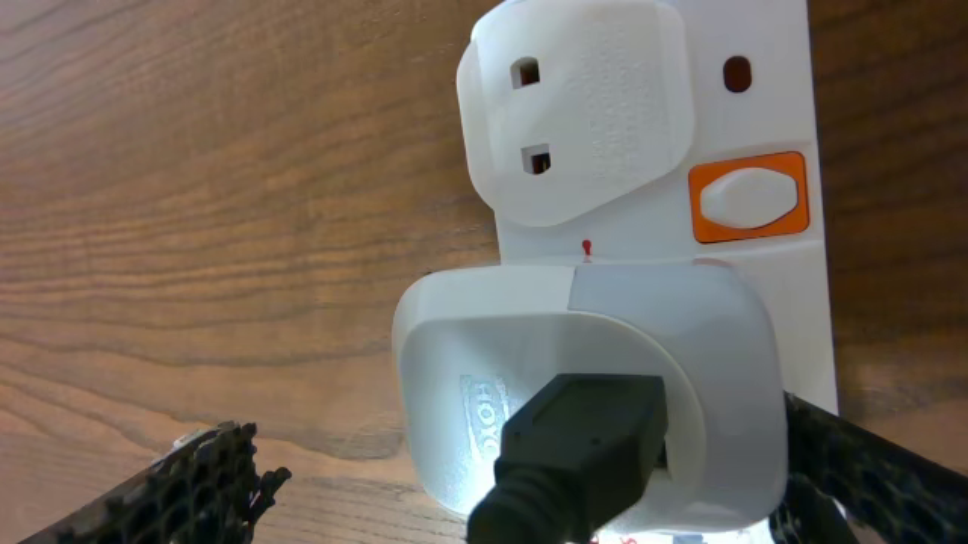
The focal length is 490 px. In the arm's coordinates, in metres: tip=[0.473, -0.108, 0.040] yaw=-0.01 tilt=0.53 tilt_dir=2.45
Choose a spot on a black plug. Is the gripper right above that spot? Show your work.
Black plug: at (583, 437)
Where the gripper would land: (478, 450)
Offset right in the picture ≈ 0.027 m
Offset up in the picture ≈ 0.021 m
Picture right, in the arm's axes = (cos(yaw), sin(yaw)) = (cos(-0.01), sin(-0.01)) = (1.000, -0.010)
Picture up, in the arm's axes = (-sin(yaw), cos(yaw)) = (0.010, 1.000)
Move = offset right * picture right + offset up * picture up = 0.027 * (1.000, -0.010) + 0.021 * (0.010, 1.000) = (0.027, 0.021) m
Target = tip + move = (0.473, -0.108) + (0.027, 0.021) = (0.500, -0.087) m
Length of the move = sqrt(0.027^2 + 0.021^2) = 0.034 m
Lined up (within 0.02 m)? 0.034 >= 0.02, so no
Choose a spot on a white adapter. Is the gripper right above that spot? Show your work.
White adapter: at (637, 98)
Where the gripper would land: (478, 450)
Offset right in the picture ≈ 0.024 m
Offset up in the picture ≈ 0.067 m
Picture right, in the arm's axes = (cos(yaw), sin(yaw)) = (cos(-0.01), sin(-0.01)) = (1.000, -0.010)
Picture up, in the arm's axes = (-sin(yaw), cos(yaw)) = (0.010, 1.000)
Move = offset right * picture right + offset up * picture up = 0.024 * (1.000, -0.010) + 0.067 * (0.010, 1.000) = (0.025, 0.067) m
Target = tip + move = (0.473, -0.108) + (0.025, 0.067) = (0.498, -0.041) m
Length of the move = sqrt(0.025^2 + 0.067^2) = 0.072 m
Lined up (within 0.02 m)? 0.072 >= 0.02, so no
